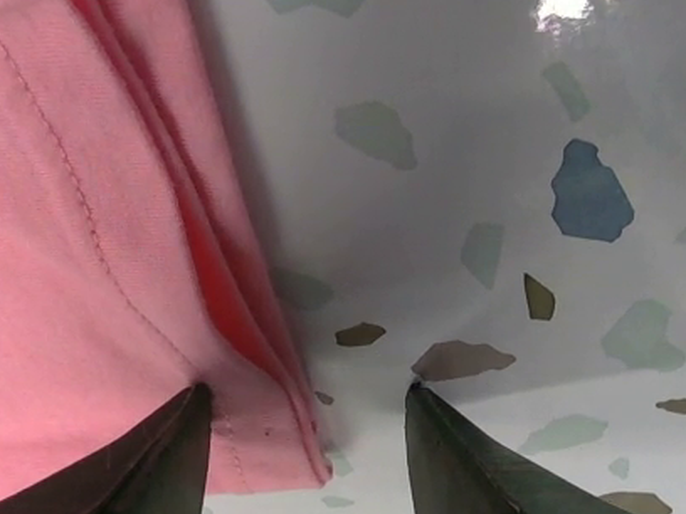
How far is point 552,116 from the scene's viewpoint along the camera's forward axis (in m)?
0.11

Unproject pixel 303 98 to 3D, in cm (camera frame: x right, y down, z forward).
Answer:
(-0.6, -2.5, 10.8)

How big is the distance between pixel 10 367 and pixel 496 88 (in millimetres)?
118

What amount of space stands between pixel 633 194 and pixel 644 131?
0.037ft

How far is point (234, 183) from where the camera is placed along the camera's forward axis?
115 mm

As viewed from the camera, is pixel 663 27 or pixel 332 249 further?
pixel 332 249

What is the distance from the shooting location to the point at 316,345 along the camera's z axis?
0.14m

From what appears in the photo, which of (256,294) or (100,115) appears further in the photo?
(256,294)

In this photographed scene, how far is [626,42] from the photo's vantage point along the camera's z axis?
0.10 metres

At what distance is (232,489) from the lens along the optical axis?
167 mm

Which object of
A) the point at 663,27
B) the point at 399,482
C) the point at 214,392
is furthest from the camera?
the point at 399,482

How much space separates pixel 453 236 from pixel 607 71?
3.6 cm

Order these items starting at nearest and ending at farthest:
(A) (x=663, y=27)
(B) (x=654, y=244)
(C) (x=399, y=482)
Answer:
1. (A) (x=663, y=27)
2. (B) (x=654, y=244)
3. (C) (x=399, y=482)

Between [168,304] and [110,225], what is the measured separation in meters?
0.02

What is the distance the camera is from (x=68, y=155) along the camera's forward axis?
111 millimetres

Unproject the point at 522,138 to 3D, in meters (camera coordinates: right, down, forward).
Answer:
(0.029, -0.019, 0.111)

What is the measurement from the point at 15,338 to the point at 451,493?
99 millimetres

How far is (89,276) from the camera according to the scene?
126 mm

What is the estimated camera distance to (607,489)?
0.17 metres

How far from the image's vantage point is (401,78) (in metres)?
0.10

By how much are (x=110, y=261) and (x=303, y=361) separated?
4.6 cm

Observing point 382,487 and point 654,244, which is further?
point 382,487

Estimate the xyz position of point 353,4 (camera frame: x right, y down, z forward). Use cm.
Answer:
(0.1, -3.6, 9.9)
